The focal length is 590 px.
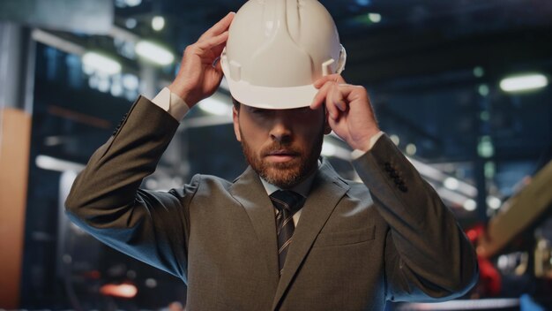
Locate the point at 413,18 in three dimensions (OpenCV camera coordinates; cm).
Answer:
(140, -140, 600)

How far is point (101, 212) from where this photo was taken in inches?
50.1

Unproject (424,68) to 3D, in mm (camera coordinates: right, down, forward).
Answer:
(1657, -969, 6535)

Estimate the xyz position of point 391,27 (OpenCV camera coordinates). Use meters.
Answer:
(1.22, -1.35, 6.19)

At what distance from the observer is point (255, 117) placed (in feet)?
4.50

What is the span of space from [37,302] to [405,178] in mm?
6413

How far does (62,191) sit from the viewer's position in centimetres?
755

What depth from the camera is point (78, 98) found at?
9.27 meters

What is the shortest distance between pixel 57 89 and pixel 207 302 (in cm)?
851

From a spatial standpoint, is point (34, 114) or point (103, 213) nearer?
point (103, 213)

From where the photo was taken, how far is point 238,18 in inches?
56.7

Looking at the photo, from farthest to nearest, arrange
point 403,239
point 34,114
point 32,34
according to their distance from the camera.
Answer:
point 34,114
point 32,34
point 403,239

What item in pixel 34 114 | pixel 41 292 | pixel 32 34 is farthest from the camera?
pixel 34 114

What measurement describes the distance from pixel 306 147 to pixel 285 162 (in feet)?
0.20

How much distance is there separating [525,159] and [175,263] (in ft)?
41.5

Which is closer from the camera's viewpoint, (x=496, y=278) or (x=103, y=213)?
(x=103, y=213)

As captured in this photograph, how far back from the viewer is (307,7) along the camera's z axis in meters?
1.42

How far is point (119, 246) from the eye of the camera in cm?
139

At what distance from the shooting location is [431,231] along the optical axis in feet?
3.76

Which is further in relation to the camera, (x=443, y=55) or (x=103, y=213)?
(x=443, y=55)

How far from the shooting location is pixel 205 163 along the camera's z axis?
11.0 m

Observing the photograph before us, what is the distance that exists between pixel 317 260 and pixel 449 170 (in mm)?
13943

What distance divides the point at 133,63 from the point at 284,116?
272 inches
